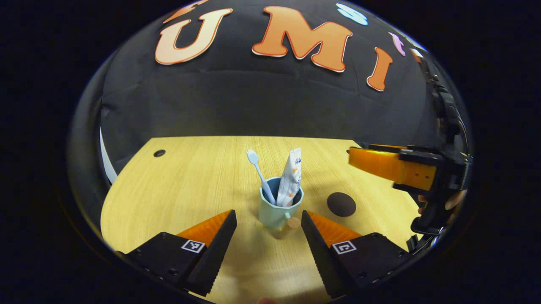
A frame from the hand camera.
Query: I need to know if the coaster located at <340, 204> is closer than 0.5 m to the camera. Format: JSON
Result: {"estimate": true}
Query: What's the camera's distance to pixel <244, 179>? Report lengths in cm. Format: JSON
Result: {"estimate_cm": 38.1}
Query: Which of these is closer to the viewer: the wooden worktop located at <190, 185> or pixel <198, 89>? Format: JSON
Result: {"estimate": "wooden worktop located at <190, 185>"}
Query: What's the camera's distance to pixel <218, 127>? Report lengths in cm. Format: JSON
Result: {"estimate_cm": 51.8}
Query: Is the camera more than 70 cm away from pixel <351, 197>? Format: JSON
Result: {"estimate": false}
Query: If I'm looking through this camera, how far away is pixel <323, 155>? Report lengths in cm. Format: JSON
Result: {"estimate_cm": 54.1}
